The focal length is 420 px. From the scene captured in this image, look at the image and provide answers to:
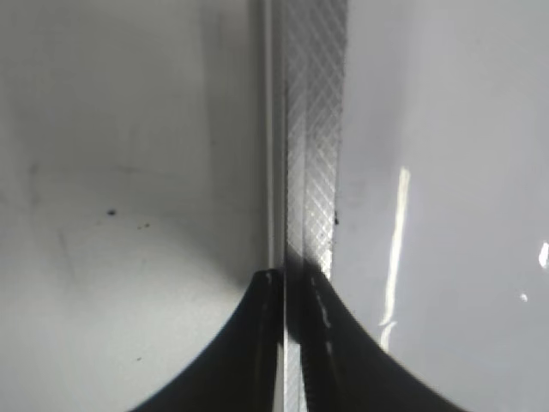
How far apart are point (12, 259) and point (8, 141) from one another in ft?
0.095

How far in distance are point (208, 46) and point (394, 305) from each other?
0.329ft

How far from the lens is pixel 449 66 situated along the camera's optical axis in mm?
112

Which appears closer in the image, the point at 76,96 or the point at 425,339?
the point at 76,96

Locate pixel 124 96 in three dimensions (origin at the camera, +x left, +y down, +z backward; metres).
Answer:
(0.034, -0.022, -0.096)

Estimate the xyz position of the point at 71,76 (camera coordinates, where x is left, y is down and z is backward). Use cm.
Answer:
(4.3, -2.5, -9.1)

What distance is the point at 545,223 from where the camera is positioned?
147 mm

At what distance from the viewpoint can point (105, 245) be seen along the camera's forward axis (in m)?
0.106

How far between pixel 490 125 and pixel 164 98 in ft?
0.301

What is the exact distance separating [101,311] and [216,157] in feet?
0.169

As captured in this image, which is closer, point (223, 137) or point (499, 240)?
point (223, 137)

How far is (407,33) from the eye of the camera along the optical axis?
4.10 inches

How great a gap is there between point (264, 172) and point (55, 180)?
0.049 meters

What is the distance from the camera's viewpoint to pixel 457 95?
4.57 inches

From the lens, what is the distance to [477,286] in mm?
149

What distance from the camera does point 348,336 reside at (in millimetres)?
84

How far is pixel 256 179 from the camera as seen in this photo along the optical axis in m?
0.110

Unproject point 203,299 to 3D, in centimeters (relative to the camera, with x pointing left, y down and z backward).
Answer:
(2.0, 3.1, -12.2)

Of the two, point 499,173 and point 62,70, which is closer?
point 62,70

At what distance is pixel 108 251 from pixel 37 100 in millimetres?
39

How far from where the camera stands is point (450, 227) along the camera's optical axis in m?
0.134
